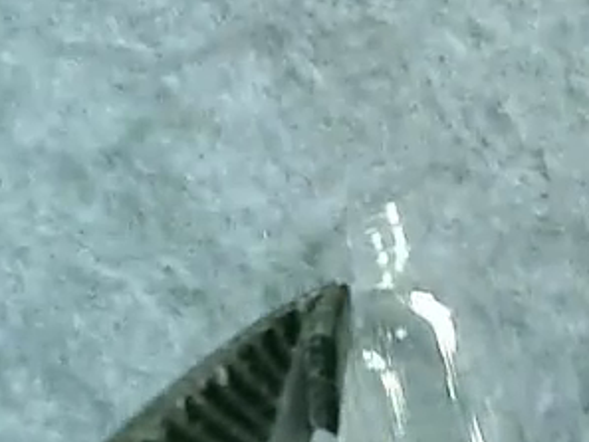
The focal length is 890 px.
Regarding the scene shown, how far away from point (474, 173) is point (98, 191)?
99 millimetres

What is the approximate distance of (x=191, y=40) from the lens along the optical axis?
253 millimetres

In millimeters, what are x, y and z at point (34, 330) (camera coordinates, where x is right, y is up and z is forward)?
(-60, -25, 227)

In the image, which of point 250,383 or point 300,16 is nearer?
point 250,383

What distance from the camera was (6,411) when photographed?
8.70 inches

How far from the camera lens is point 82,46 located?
252 millimetres

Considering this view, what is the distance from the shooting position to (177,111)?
246mm

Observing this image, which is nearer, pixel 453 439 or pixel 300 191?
pixel 453 439

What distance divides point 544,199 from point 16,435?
0.142 m

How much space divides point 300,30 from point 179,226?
0.066 meters

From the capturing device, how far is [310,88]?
0.249m

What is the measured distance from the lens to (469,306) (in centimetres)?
23.0

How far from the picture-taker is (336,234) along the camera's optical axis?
236mm

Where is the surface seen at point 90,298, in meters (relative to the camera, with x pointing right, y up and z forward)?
(-0.049, -0.018, 0.230)

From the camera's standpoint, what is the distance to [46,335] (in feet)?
0.743

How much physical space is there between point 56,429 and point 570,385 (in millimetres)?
123

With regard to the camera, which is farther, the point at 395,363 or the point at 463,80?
the point at 463,80

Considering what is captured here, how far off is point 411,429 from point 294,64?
0.103 meters

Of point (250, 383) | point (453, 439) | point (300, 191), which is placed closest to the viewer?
point (250, 383)

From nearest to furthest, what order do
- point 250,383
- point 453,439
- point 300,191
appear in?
point 250,383, point 453,439, point 300,191

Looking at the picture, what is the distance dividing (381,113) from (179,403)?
162mm

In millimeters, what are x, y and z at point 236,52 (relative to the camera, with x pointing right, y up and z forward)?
(-16, 47, 253)

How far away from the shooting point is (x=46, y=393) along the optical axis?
0.222 metres
